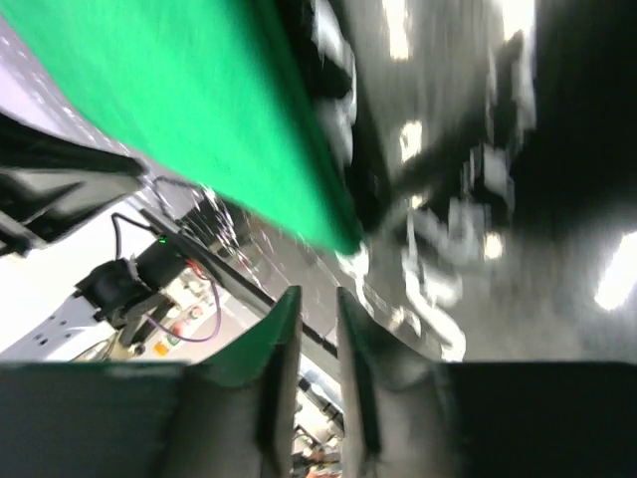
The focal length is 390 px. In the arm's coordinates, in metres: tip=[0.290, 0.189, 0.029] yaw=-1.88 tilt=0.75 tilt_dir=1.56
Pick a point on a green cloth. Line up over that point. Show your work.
Green cloth: at (191, 82)
Going straight down, the gripper lands at: (358, 250)
Gap right in the picture: about -0.058 m
Gap up in the picture: about 0.060 m
Picture right, in the arm's axes = (cos(yaw), sin(yaw)) = (cos(-1.88), sin(-1.88)) = (-0.304, -0.953)
Picture up, in the arm's axes = (-sin(yaw), cos(yaw)) = (0.953, -0.304)
Move = gap right * picture right + gap up * picture up = -0.058 * (-0.304, -0.953) + 0.060 * (0.953, -0.304) = (0.075, 0.037) m
Goal = tip + move = (0.290, 0.189) + (0.075, 0.037) = (0.365, 0.226) m
Distance to move = sqrt(0.075^2 + 0.037^2) = 0.084 m
Already lined up (within 0.02 m)? 0.084 >= 0.02, so no
